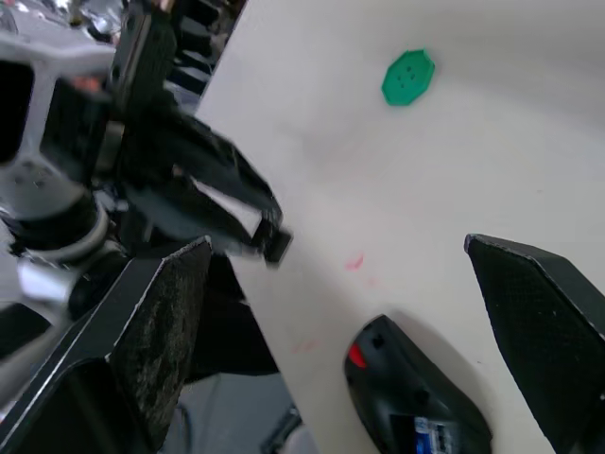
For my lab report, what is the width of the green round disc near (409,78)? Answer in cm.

4.4 centimeters.

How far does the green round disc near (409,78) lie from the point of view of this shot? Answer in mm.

287 millimeters.

